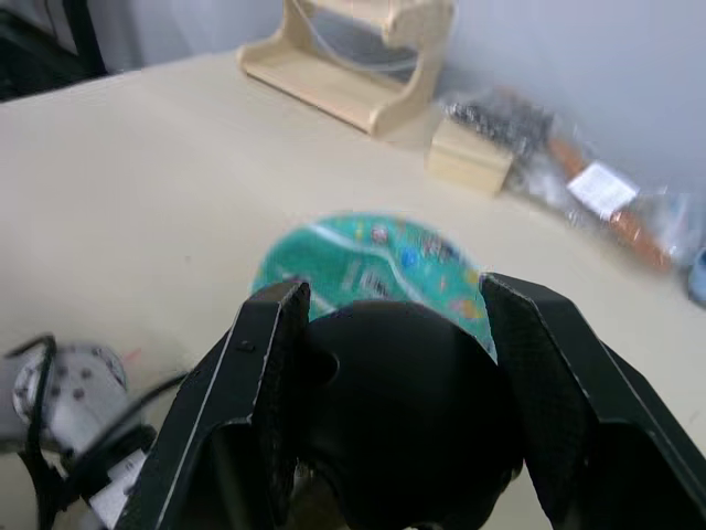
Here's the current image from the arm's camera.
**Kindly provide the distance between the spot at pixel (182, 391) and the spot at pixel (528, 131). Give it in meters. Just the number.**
0.598

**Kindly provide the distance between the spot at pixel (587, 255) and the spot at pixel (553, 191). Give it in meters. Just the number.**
0.094

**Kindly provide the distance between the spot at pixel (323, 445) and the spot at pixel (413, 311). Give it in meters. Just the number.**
0.030

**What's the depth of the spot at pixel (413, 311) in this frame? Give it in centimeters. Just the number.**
8.4

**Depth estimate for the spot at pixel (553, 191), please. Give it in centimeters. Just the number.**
53.9

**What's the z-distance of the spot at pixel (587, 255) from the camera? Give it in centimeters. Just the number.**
49.6

